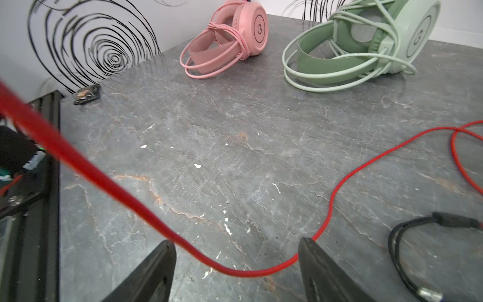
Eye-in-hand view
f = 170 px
Q: Measure how far the mint-green headset is from the gripper's fingertips.
A: Approximately 0.350 m
Q: Tell me the up/down offset of the pink headphones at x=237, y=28 relative to the end effector's line of sight in the wrist image.
A: Up 0.142 m
Q: sideways offset the pink headphones vs gripper
A: Right 0.009 m
Q: Advance the TCP 0.2 m along its approach direction: would it remain short of the pink headphones?
A: Yes
